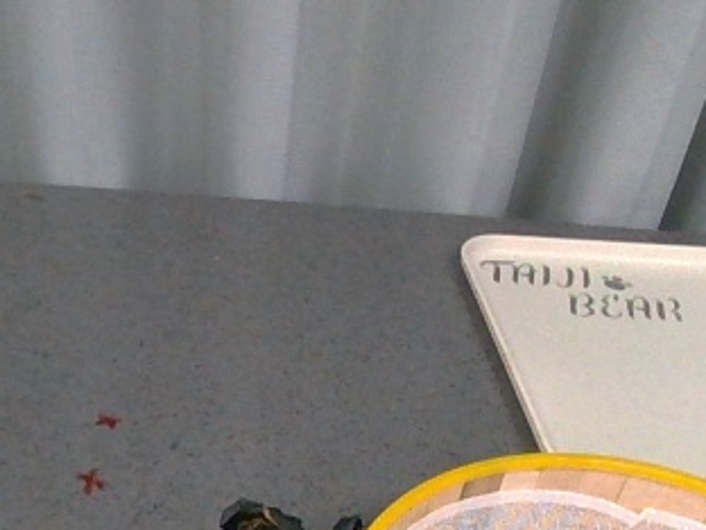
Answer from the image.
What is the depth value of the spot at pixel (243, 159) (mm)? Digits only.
700
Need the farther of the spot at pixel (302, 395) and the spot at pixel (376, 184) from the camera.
spot at pixel (376, 184)
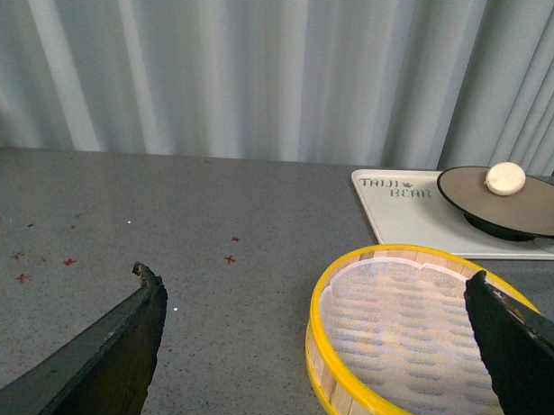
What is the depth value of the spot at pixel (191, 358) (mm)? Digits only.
348
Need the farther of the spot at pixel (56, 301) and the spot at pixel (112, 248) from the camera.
spot at pixel (112, 248)
